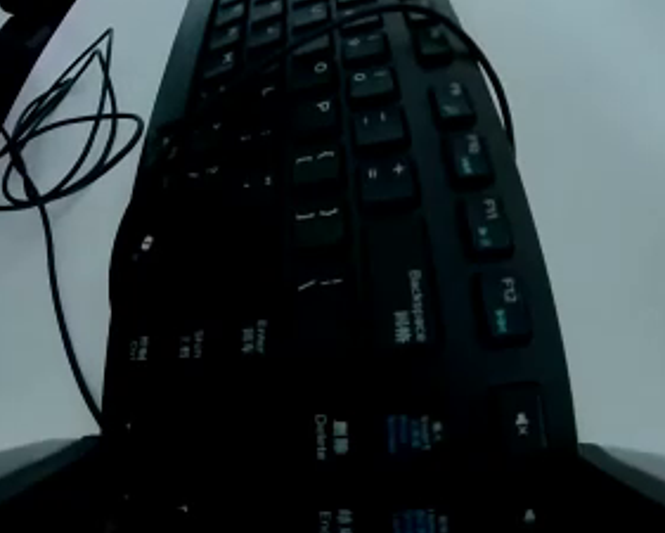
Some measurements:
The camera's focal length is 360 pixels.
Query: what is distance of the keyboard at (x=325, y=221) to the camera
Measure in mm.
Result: 109 mm.
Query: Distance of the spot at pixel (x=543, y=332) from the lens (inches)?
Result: 3.5 in.
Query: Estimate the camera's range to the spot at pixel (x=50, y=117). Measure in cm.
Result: 19.6 cm.
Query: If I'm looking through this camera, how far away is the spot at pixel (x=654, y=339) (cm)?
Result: 8.7 cm.
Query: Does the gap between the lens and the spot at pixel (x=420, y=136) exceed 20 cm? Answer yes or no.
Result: No.
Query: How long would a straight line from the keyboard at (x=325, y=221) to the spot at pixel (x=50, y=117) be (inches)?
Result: 8.9 in.
